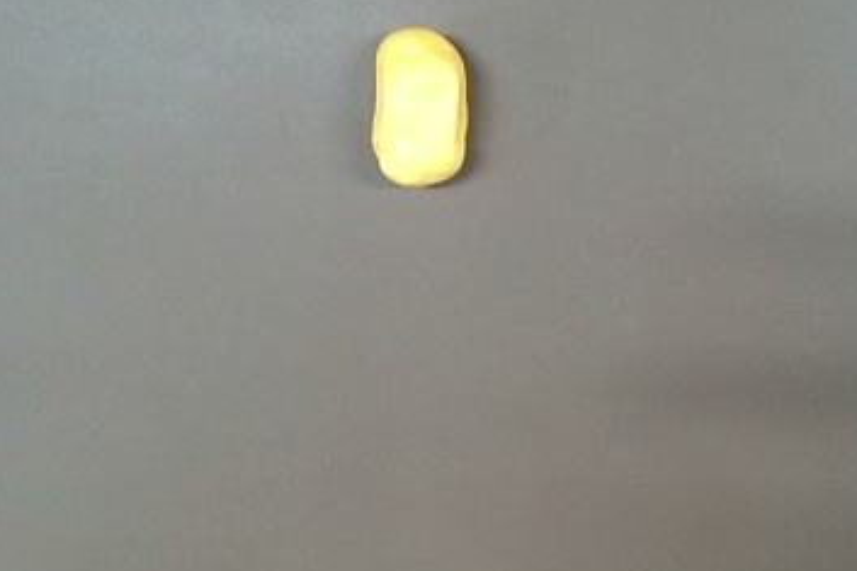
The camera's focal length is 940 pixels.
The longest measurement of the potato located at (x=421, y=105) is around 9.0 centimetres.
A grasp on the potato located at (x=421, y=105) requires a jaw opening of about 5.7 centimetres.
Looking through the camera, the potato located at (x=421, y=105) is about 54.2 centimetres away.
